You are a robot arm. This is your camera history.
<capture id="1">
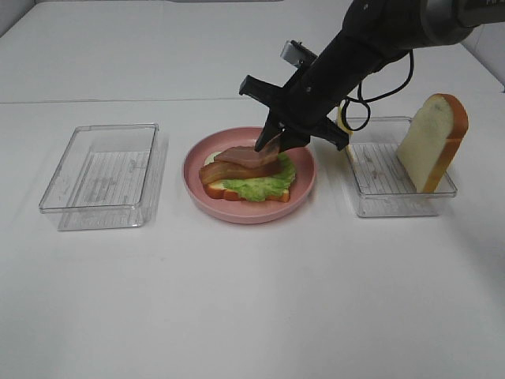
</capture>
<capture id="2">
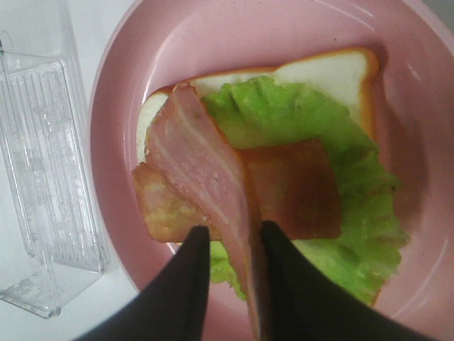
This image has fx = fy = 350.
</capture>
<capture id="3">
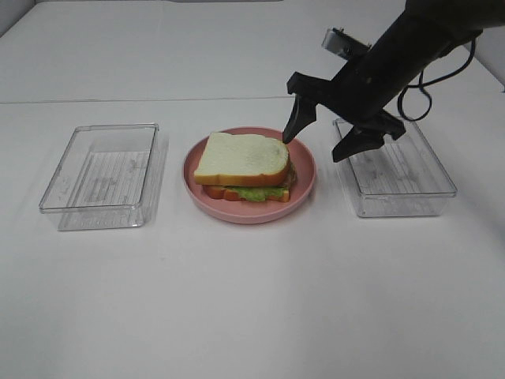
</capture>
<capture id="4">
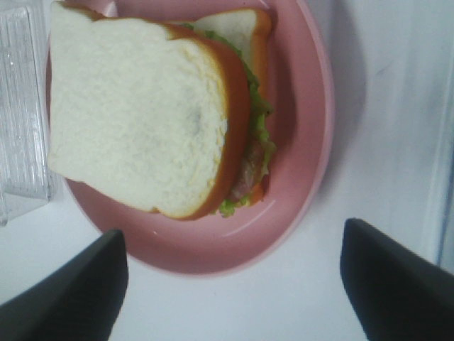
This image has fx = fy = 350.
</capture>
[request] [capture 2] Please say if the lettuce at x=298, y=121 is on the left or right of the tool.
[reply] Should be right.
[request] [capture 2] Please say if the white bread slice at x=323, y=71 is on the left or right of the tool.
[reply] Right, as far as I can tell.
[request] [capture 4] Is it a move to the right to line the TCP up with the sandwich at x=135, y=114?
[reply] no
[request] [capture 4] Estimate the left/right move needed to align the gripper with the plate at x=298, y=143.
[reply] Approximately 4.1 centimeters right.
